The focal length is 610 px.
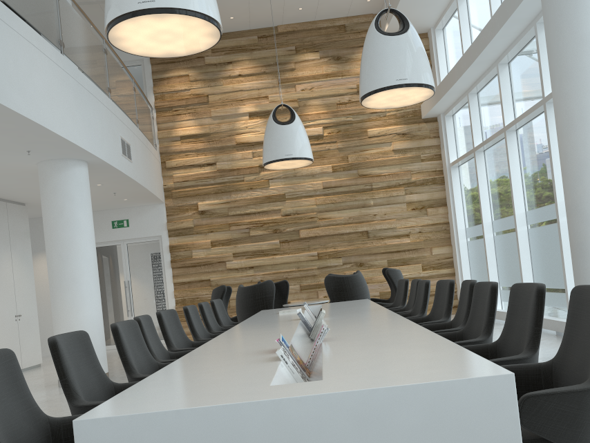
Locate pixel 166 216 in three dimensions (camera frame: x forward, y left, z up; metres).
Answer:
(13.68, 2.83, 0.10)

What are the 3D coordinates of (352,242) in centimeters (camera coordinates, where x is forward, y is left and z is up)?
(1329, -126, -45)

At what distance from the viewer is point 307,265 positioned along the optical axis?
13.3 metres

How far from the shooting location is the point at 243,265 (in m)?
13.4

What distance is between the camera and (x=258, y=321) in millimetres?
6179

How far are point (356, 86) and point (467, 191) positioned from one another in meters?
3.35

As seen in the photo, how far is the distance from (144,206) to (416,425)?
12.4 metres

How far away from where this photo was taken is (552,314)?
8984mm

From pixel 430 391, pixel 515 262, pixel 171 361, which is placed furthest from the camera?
pixel 515 262

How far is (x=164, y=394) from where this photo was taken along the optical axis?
236 centimetres

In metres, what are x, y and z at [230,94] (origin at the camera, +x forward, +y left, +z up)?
(13.80, 1.42, 2.79)

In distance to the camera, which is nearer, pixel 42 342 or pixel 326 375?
pixel 326 375

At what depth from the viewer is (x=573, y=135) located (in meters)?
5.92

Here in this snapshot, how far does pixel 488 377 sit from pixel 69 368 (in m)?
2.19

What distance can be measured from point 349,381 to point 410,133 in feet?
38.3

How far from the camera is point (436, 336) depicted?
3248mm

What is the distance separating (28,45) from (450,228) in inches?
356

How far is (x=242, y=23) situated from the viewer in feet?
44.3

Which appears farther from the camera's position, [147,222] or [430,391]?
[147,222]

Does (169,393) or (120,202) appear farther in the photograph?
(120,202)

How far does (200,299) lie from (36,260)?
3785 mm

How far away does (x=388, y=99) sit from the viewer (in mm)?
7187

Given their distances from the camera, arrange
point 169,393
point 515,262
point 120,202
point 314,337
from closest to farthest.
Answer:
point 169,393 < point 314,337 < point 515,262 < point 120,202
